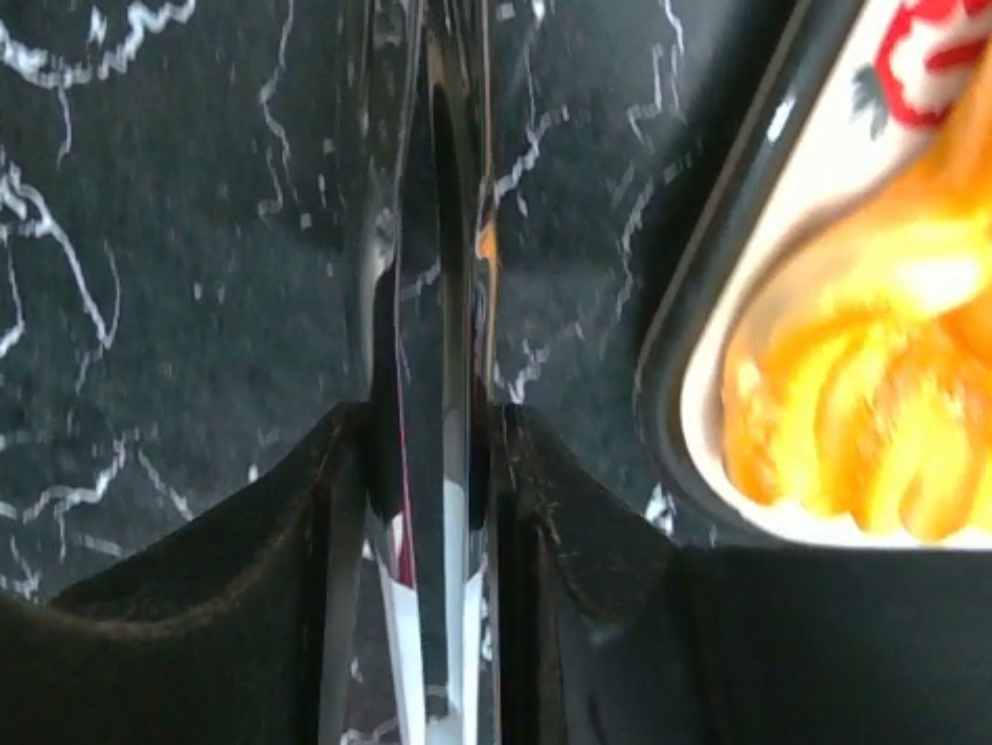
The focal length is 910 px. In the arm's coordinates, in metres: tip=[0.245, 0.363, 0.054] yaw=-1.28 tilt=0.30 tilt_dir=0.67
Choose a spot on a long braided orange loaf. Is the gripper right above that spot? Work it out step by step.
Long braided orange loaf: at (963, 335)
Going straight down, the gripper lands at: (437, 387)
Gap right in the image ≈ 0.088 m
Gap up in the image ≈ 0.012 m
Image right, in the arm's axes = (cos(yaw), sin(yaw)) = (cos(-1.28), sin(-1.28)) = (0.287, -0.958)
Image up, in the arm's axes = (-sin(yaw), cos(yaw)) = (0.958, 0.287)
Move = gap right × image right + gap up × image up = 0.088 × (0.287, -0.958) + 0.012 × (0.958, 0.287) = (0.037, -0.081) m
Target = tip + move = (0.245, 0.363) + (0.037, -0.081) = (0.282, 0.282) m
Distance to move = √(0.037² + (-0.081)²) = 0.089 m
Lined up (within 0.02 m)? 0.089 ≥ 0.02, so no
